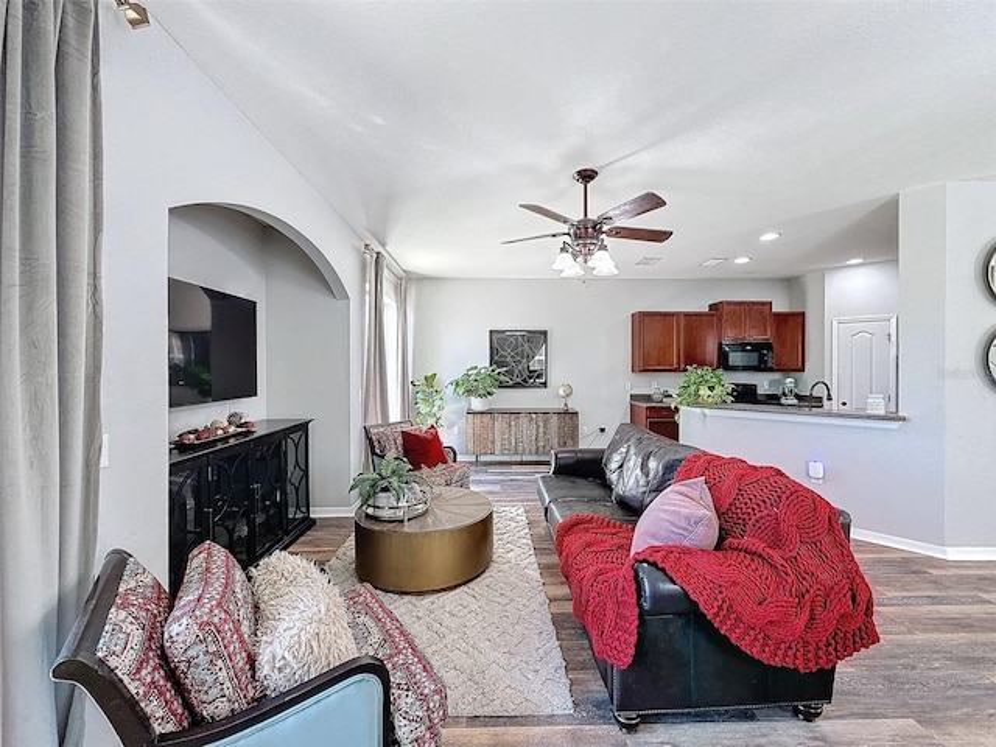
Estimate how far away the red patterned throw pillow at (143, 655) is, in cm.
102.9
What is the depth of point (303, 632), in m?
1.293
